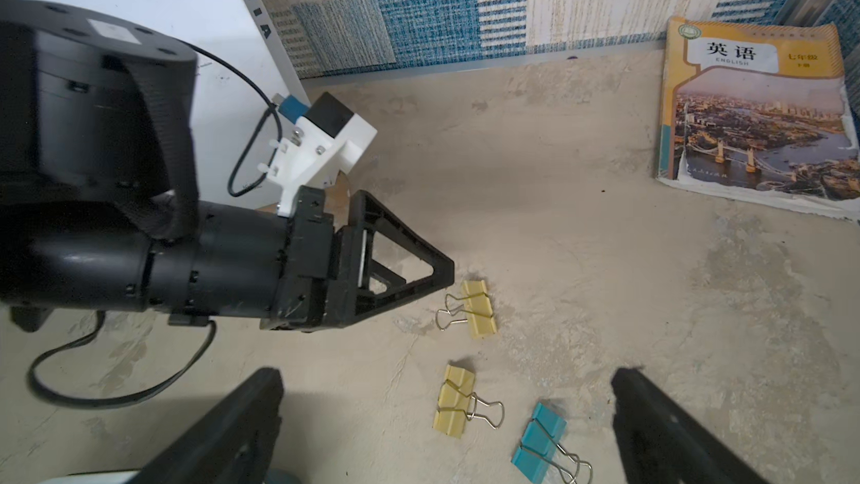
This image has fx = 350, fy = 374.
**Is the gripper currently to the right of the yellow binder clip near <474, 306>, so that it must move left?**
No.

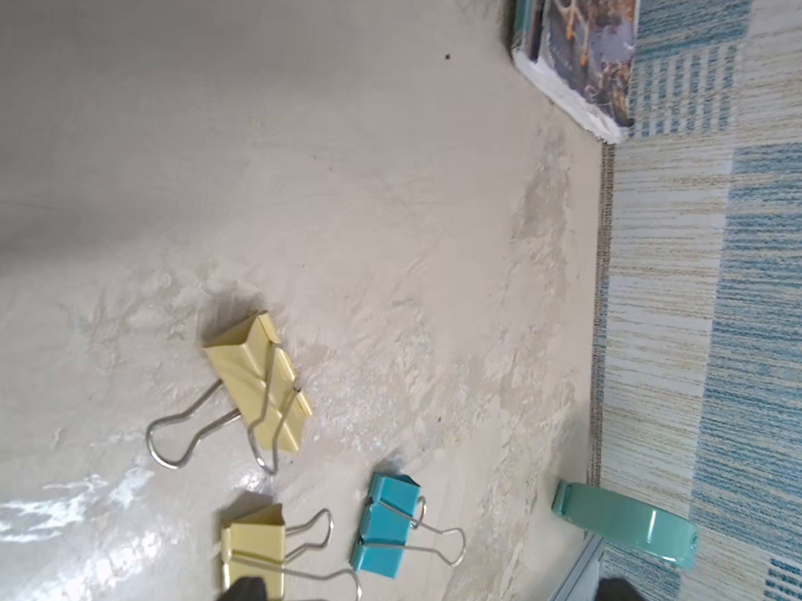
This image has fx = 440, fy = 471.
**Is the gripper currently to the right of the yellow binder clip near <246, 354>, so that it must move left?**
Yes.

